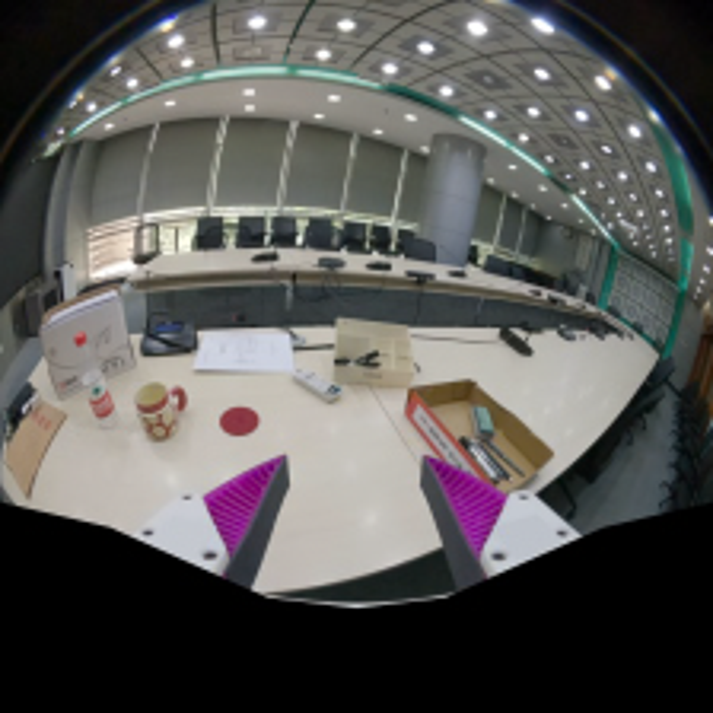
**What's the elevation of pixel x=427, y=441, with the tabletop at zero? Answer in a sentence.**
Its height is 0 mm.

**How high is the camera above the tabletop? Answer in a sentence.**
It's 428 mm up.

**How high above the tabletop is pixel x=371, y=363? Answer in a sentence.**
Its height is 79 mm.

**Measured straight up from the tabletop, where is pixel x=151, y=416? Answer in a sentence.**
It's 67 mm up.

